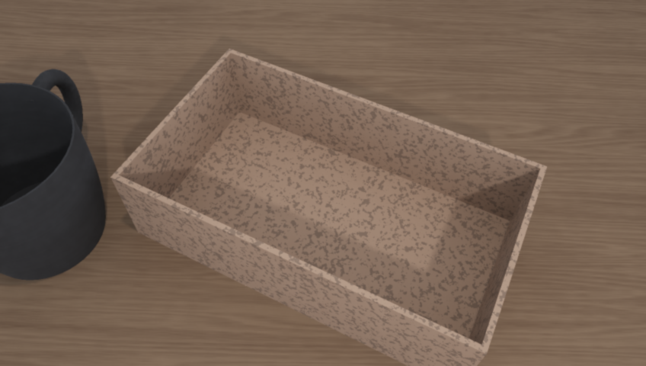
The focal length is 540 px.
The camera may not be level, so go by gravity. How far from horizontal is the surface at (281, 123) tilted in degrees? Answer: ~90°
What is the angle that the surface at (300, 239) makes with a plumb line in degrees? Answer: ~90°
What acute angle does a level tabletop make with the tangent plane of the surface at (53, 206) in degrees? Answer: ~89°
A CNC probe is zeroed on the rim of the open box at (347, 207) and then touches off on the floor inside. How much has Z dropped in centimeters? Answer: ~6 centimetres
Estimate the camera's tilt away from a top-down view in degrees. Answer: ~36°
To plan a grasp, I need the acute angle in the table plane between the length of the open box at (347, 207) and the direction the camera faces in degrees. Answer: ~65°
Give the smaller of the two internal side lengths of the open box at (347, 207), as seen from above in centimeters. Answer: ~11 centimetres
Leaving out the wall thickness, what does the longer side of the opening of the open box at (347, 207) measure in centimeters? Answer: ~20 centimetres
